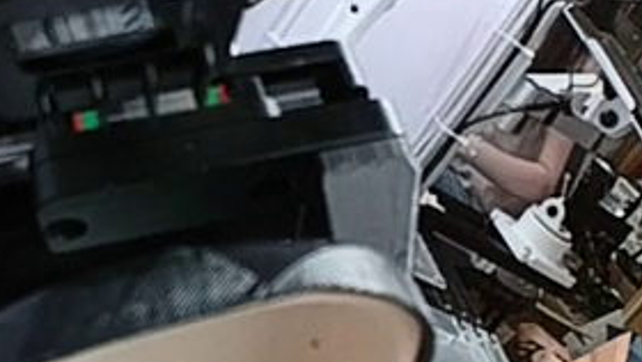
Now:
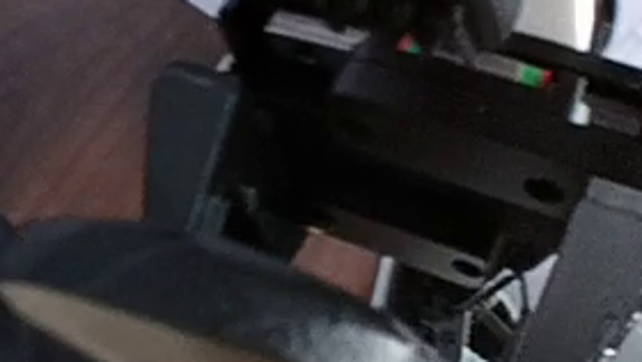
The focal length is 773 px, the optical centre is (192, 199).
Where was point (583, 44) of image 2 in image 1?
moved
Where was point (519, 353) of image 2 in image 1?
moved
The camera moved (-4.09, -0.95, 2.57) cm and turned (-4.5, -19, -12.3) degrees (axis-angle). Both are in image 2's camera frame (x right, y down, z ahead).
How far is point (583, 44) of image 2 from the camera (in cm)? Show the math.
Same point in image 1: it moved, so can't triangulate
Depth ≈ 13.7 cm
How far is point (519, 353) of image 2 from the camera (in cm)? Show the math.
Same point in image 1: it moved, so can't triangulate
Depth ≈ 11.7 cm
